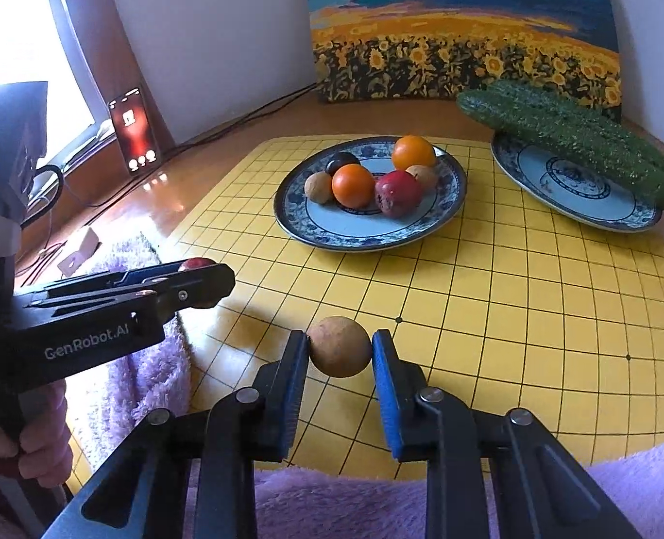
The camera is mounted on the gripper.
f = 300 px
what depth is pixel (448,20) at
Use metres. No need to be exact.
Approximately 0.28 m

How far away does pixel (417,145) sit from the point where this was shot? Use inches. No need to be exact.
Approximately 8 in

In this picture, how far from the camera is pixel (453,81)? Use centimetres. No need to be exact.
Approximately 33 cm

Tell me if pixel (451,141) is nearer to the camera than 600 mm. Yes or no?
Yes

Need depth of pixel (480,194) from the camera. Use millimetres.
Approximately 205 mm

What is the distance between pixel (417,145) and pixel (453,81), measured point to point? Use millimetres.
Approximately 235 mm

